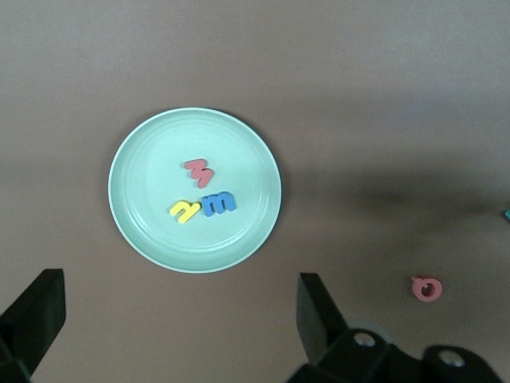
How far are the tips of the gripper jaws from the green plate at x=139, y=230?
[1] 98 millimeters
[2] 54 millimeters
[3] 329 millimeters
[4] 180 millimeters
3
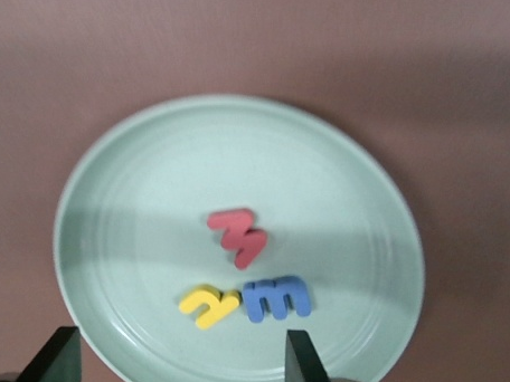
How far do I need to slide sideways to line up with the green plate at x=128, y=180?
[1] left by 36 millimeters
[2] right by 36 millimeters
1
